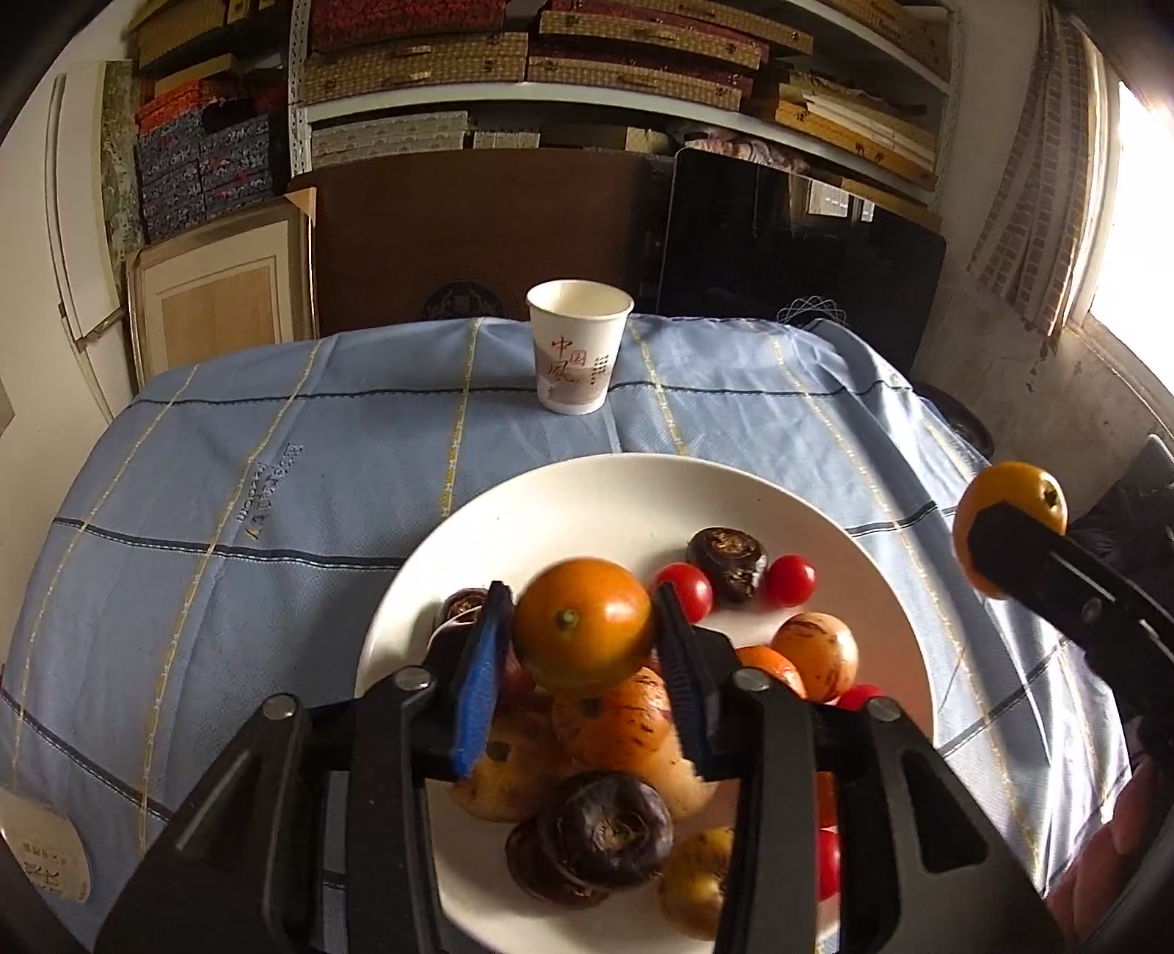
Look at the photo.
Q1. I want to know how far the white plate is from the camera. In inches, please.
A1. The white plate sits 9.7 inches from the camera.

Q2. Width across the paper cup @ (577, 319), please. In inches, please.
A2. The estimated width of the paper cup @ (577, 319) is 2.4 inches.

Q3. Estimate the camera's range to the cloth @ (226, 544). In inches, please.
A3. The cloth @ (226, 544) appears at a camera distance of 8.5 inches.

